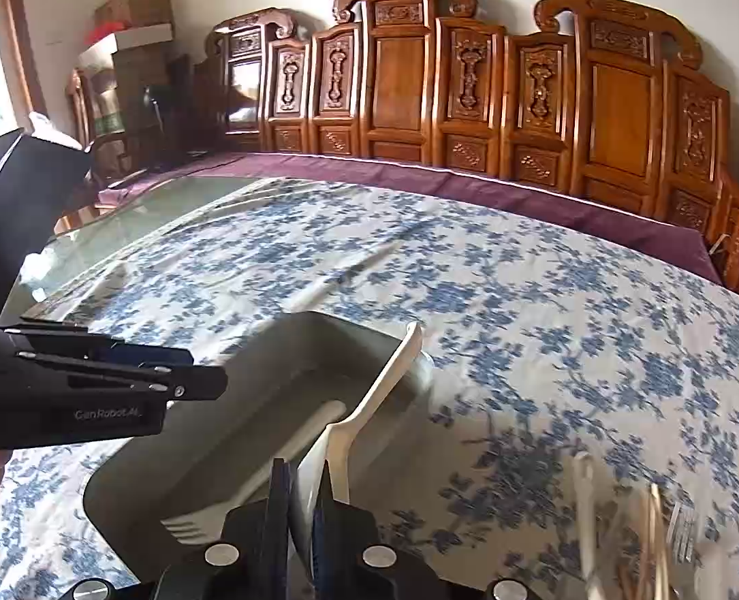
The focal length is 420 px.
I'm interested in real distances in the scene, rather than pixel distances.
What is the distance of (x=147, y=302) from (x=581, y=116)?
1177 millimetres

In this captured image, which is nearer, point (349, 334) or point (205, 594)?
point (205, 594)

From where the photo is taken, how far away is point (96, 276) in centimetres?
50.5

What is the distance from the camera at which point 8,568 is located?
6.15 inches

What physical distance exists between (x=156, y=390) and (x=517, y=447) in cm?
23.0

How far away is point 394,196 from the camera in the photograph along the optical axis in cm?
68.1

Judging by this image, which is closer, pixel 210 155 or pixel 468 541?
pixel 468 541

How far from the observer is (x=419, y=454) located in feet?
0.852

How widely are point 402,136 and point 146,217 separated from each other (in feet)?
2.945

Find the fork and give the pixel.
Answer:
(213, 517)

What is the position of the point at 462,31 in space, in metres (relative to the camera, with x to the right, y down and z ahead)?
(0.322, -0.850, 1.105)

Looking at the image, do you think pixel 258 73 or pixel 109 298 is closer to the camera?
pixel 109 298

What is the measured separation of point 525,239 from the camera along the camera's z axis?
0.543 m

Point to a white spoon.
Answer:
(390,380)

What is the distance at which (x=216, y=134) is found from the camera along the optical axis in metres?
1.715

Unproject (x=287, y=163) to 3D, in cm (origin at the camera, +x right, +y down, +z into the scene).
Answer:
(-26.6, -47.5, 137.6)

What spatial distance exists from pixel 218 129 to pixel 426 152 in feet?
3.241

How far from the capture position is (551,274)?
0.463 metres

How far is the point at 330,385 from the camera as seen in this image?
30.9 centimetres
